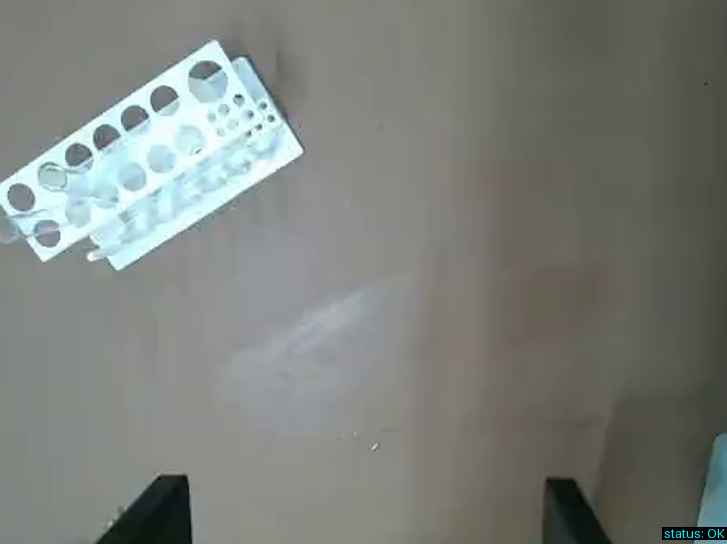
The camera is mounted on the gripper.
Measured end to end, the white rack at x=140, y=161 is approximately 24.0 cm.
